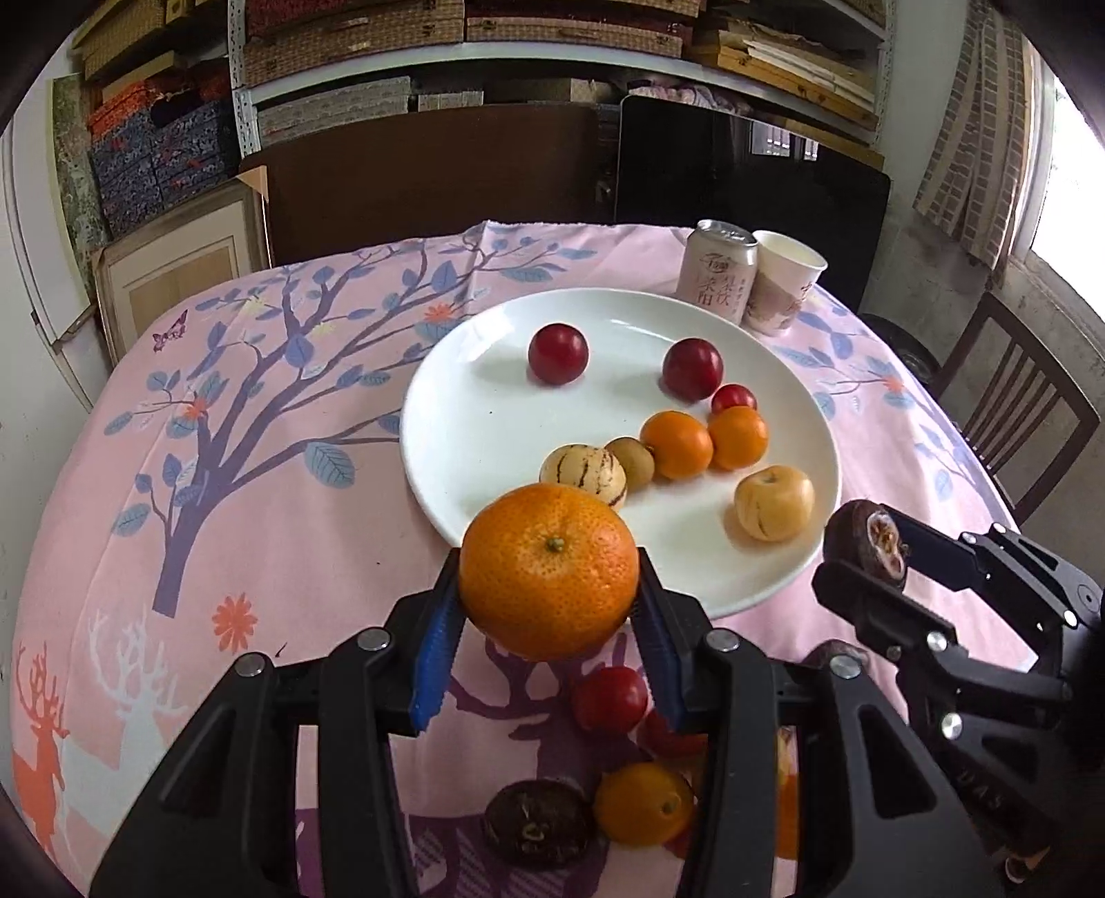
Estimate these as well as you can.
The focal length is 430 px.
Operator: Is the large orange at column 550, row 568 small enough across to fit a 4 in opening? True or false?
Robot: true
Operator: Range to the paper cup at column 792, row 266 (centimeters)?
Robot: 28.7 cm
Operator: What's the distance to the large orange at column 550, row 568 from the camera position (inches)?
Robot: 3.5 in
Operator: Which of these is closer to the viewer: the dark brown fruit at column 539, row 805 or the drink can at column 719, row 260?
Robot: the dark brown fruit
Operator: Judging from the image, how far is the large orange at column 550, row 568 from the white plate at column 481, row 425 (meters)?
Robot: 0.173 m
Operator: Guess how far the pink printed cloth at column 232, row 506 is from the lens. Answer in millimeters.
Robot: 210 mm
